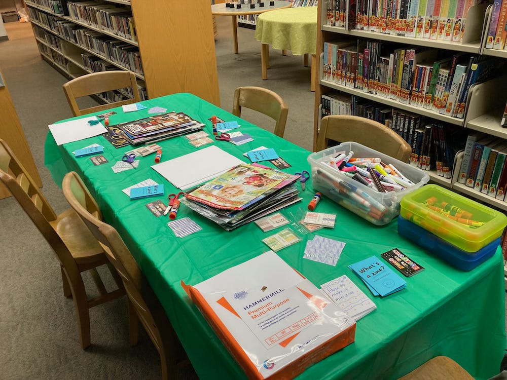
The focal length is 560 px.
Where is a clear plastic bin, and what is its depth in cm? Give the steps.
Position in the image: (358, 190)
Edge pixels: (312, 168), (404, 195)
Span in pixels = sqrt((404 - 312)^2 + (195 - 168)^2) = 96 px
Real span: about 24.0 cm
Distance = focal length * real span / span in pixels = 560 * 24.0 / 96 = 140.0 cm
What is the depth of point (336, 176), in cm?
140.5
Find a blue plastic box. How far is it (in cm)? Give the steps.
Position in the image: (445, 247)
Edge pixels: (398, 229), (485, 260)
Span in pixels = sqrt((485 - 398)^2 + (260 - 229)^2) = 92 px
Real span: about 20.2 cm
Distance = focal length * real span / span in pixels = 560 * 20.2 / 92 = 123.0 cm
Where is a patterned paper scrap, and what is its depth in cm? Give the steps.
Position in the image: (281, 239)
Edge pixels: (264, 243), (296, 236)
Span in pixels = sqrt((296 - 264)^2 + (243 - 236)^2) = 33 px
Real span: about 7.8 cm
Distance = focal length * real span / span in pixels = 560 * 7.8 / 33 = 132.4 cm
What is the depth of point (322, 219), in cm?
138.9
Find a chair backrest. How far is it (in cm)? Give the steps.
Position in the image: (113, 251)
Edge pixels: (68, 173), (160, 343)
Span in pixels = sqrt((160 - 68)^2 + (343 - 173)^2) = 193 px
Real span: about 46.8 cm
Distance = focal length * real span / span in pixels = 560 * 46.8 / 193 = 135.8 cm
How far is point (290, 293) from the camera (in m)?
1.129
